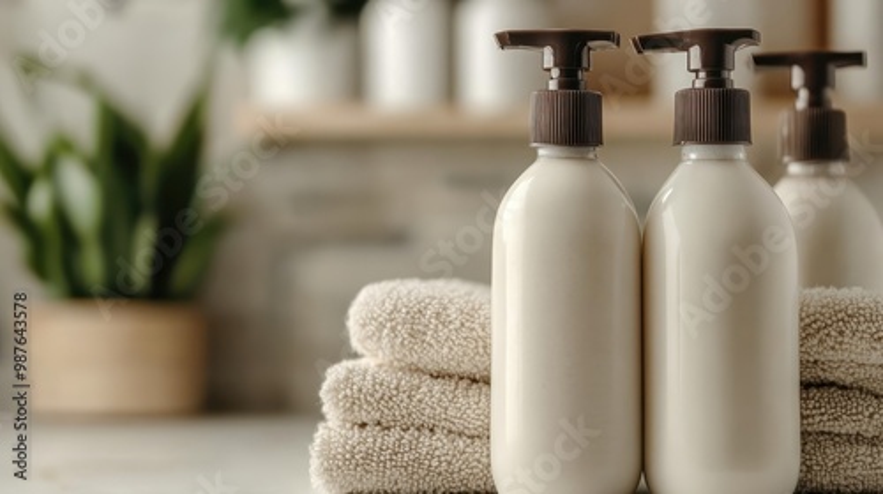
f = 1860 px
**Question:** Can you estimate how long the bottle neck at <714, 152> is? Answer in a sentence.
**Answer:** The estimated length of the bottle neck at <714, 152> is 0.028 m.

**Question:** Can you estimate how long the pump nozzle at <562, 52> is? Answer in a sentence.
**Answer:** The estimated length of the pump nozzle at <562, 52> is 0.053 m.

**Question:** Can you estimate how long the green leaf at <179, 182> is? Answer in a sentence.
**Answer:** The estimated length of the green leaf at <179, 182> is 0.160 m.

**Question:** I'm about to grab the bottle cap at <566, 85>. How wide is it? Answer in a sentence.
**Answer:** The bottle cap at <566, 85> has a width of 0.051 m.

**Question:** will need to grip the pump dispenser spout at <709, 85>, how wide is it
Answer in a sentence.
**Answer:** From the image, the width of the pump dispenser spout at <709, 85> is estimated at 0.051 m.

